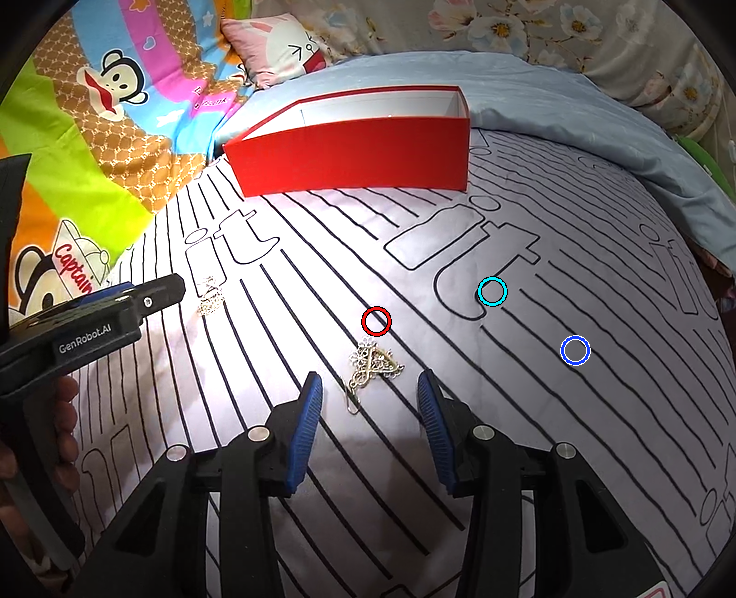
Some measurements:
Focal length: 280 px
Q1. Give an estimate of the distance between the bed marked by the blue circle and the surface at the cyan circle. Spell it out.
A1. six centimetres

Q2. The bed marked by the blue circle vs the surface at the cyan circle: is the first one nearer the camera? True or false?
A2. true

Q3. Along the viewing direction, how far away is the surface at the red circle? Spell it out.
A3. fifteen centimetres

